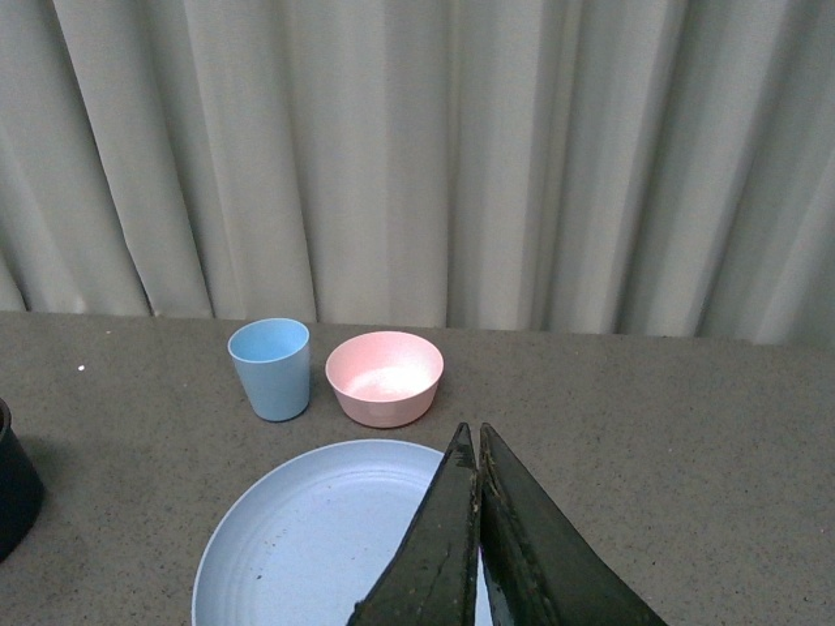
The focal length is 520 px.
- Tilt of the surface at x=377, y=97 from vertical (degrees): 2
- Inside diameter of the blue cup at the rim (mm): 74
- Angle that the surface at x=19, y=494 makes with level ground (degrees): 87
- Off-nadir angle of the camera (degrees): 60
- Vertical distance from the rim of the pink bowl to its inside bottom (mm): 44
